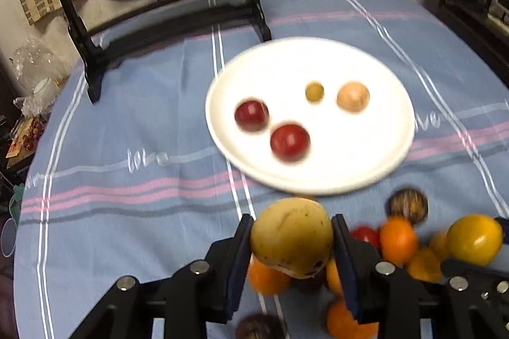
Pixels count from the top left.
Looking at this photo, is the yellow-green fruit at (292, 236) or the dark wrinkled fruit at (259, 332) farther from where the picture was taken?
dark wrinkled fruit
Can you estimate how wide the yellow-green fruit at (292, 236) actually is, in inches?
1.4
